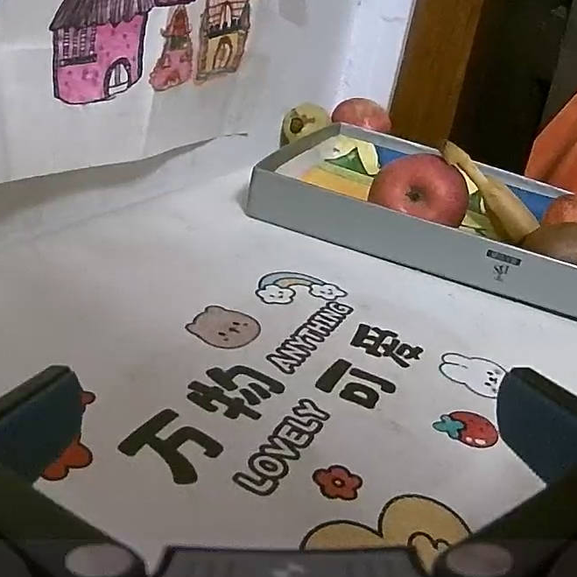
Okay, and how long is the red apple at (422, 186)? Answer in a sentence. I'd guess 2.6 in.
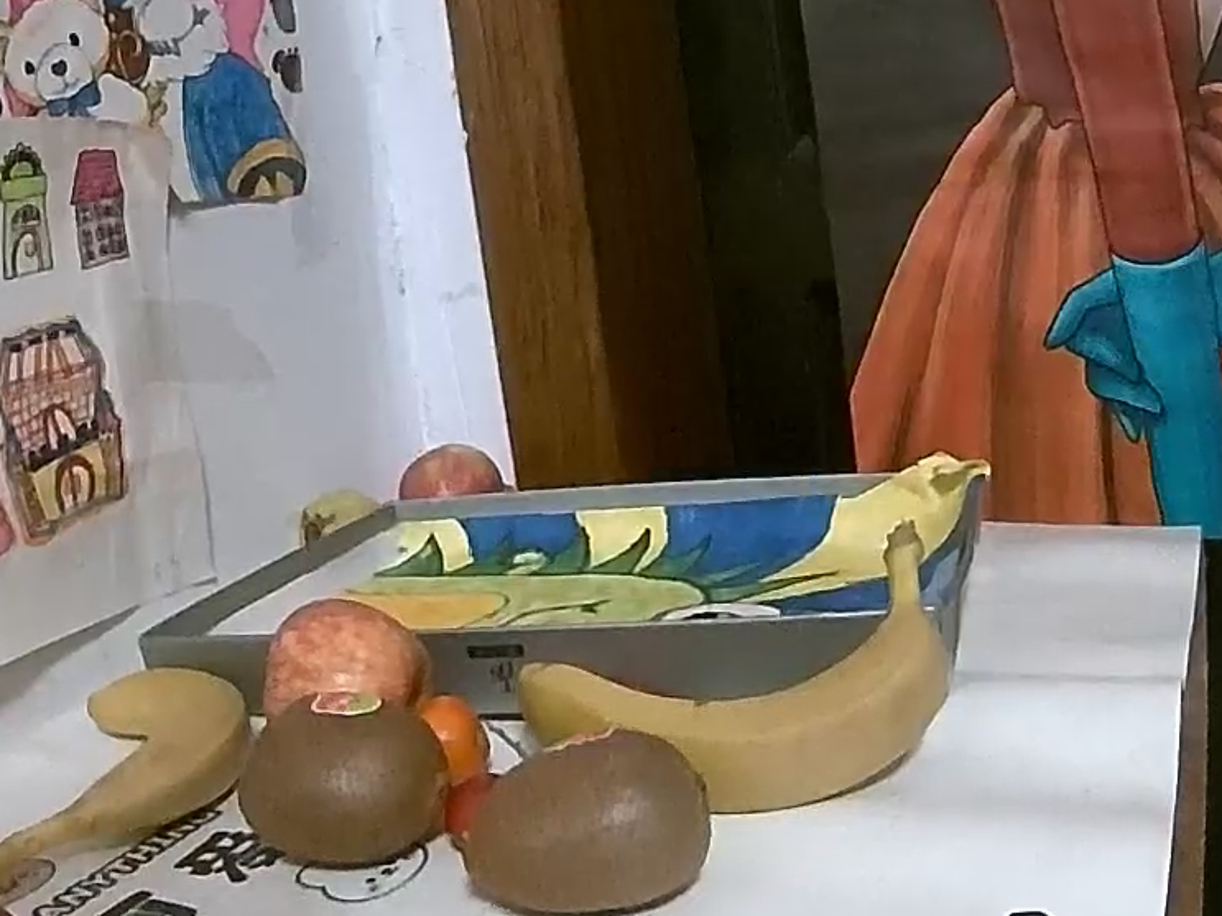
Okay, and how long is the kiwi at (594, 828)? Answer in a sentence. I'd guess 2.7 in.
